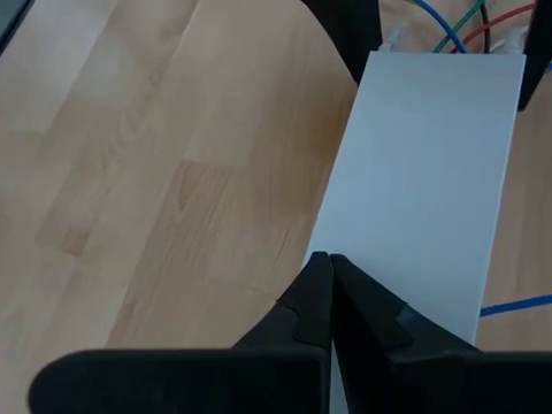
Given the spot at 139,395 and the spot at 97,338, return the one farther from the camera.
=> The spot at 97,338 is the farther one.
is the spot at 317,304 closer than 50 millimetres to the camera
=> No
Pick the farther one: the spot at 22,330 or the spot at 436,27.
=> The spot at 22,330 is more distant.
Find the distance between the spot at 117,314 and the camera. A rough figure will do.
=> It's about 210 millimetres away.
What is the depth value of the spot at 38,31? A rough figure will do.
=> Around 319 millimetres.
